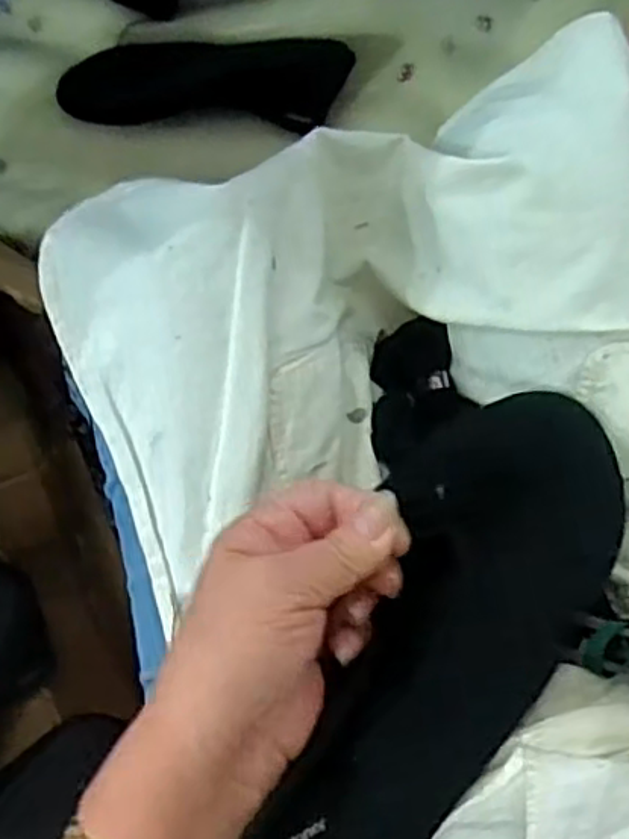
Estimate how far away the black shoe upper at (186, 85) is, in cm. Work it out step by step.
Opposite edges: (57, 85), (344, 85)
Actual span ~ 25.4 cm
Apparent span = 344 - 57 = 287 px
Focal length ~ 860 px
Depth = focal length * actual span / apparent span = 860 * 25.4 / 287 = 76.1 cm
